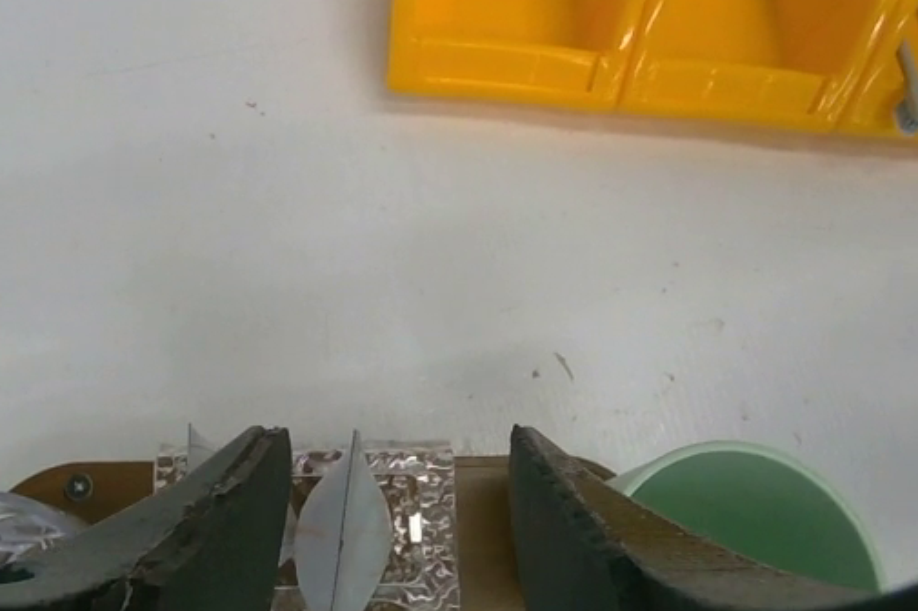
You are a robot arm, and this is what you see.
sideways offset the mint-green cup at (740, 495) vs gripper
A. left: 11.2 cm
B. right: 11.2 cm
B
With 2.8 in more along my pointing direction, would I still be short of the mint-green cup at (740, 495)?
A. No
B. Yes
A
